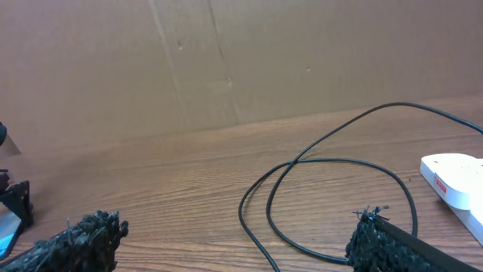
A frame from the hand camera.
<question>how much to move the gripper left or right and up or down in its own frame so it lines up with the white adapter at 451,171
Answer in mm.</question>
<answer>Go 252 millimetres right and 88 millimetres down.</answer>
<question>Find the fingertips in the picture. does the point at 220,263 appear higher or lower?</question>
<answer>In the picture, the point at 220,263 appears lower than the fingertips.</answer>
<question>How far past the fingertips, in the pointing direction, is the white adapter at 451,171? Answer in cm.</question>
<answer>Estimated 17.6 centimetres.</answer>
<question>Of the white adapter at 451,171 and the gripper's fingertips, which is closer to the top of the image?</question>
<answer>The white adapter at 451,171 is closer to the top edge than the gripper's fingertips.</answer>
